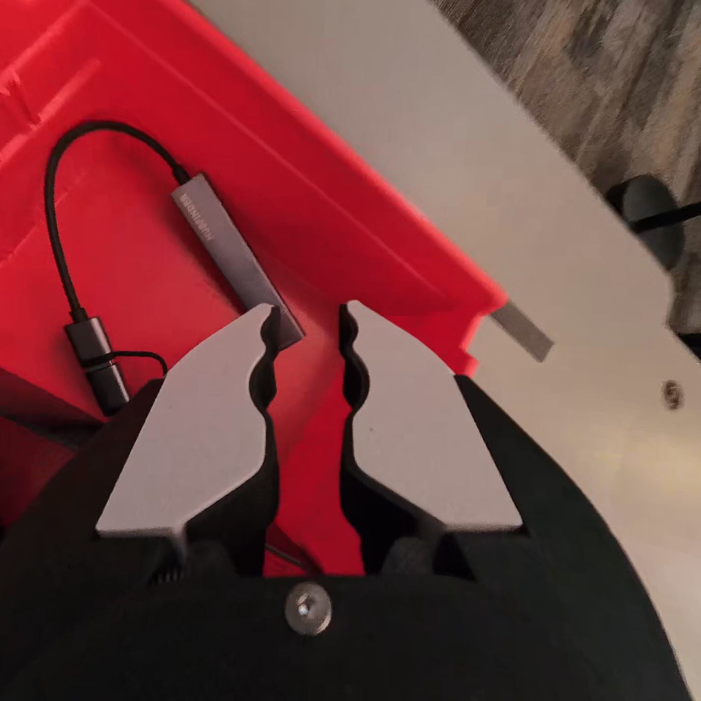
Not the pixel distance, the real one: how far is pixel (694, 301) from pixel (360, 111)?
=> Straight line: 2.08 m.
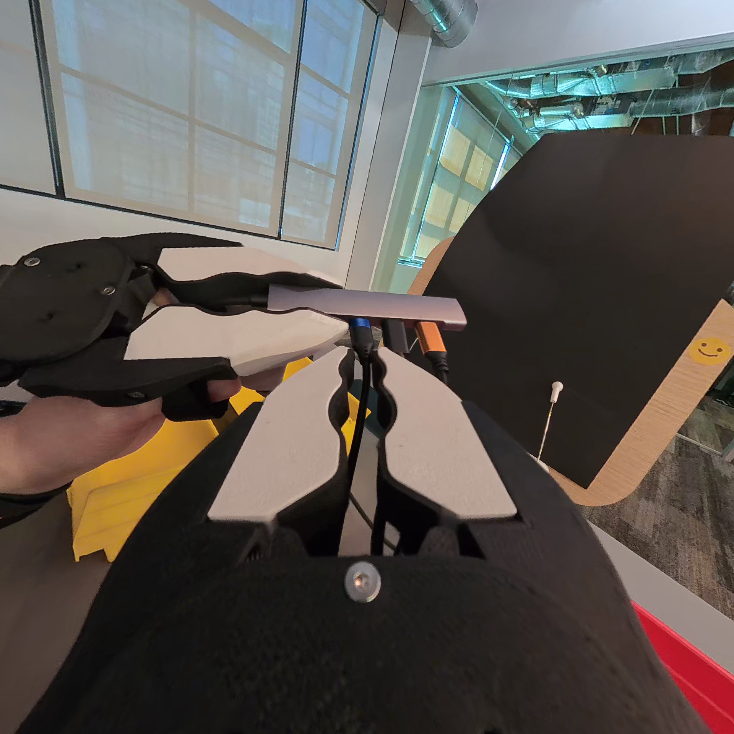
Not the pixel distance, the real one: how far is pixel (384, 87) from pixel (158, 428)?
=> Straight line: 3.97 m.
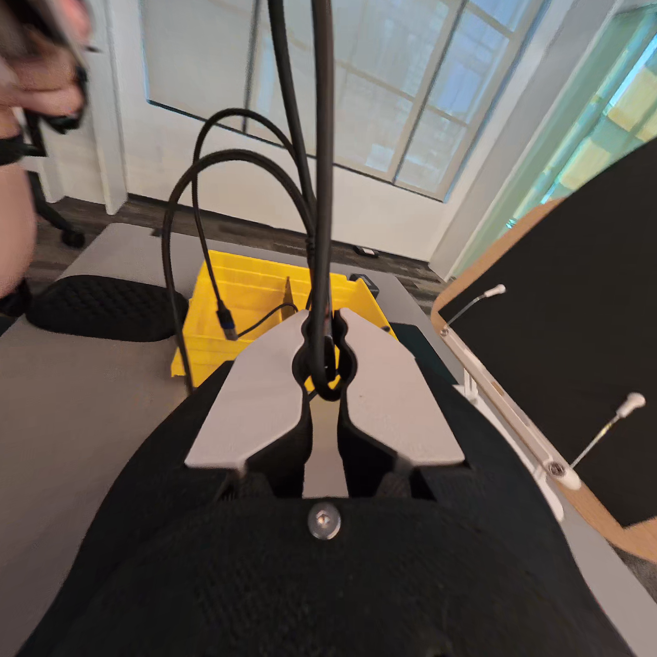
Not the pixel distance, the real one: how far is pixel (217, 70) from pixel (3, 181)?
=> Straight line: 2.69 m.
